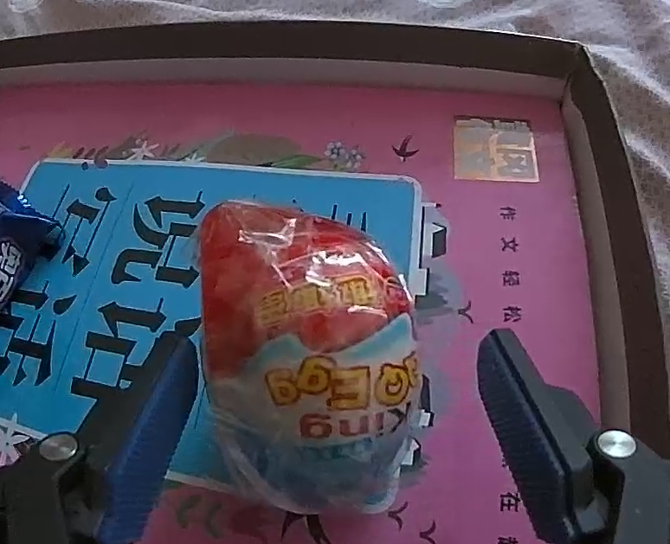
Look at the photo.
**Question:** wrapped toy egg visible?
**Answer:** Yes.

